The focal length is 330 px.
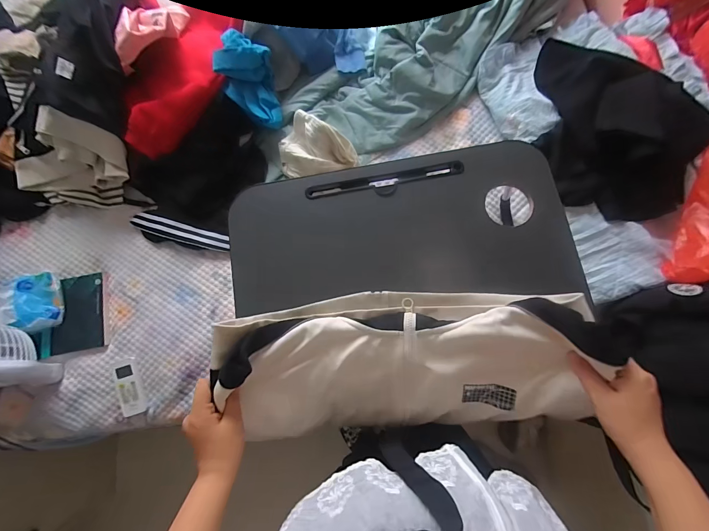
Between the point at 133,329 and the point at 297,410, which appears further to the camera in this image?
the point at 133,329

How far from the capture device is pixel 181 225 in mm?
873

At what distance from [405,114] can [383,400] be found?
71.9 centimetres

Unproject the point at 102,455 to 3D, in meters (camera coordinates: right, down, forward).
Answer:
(-0.910, 0.685, 1.193)

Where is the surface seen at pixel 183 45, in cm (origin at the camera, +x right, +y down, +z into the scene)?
(-42.8, -55.2, 83.0)

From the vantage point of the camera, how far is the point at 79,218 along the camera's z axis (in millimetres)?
863

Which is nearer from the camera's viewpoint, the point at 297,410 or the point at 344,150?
the point at 297,410

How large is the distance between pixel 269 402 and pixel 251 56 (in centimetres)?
78.8

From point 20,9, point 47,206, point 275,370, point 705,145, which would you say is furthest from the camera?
point 20,9

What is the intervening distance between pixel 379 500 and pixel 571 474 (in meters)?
1.227

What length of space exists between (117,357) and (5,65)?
2.566 ft

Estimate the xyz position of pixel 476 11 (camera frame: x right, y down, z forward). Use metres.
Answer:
(0.324, -0.674, 0.875)

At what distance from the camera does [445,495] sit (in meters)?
0.348

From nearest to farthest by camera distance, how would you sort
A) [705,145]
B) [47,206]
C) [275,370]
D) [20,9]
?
1. [275,370]
2. [705,145]
3. [47,206]
4. [20,9]

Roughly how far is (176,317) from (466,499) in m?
0.751

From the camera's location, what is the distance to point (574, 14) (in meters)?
0.933

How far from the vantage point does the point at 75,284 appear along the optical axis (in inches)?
32.91

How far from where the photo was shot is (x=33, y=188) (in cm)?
82.5

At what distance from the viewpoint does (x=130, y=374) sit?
2.656 feet

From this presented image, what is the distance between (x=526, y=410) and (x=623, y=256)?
1.786 feet

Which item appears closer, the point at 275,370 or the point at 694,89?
the point at 275,370

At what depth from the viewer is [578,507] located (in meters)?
1.154

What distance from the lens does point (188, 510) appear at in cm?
37.4
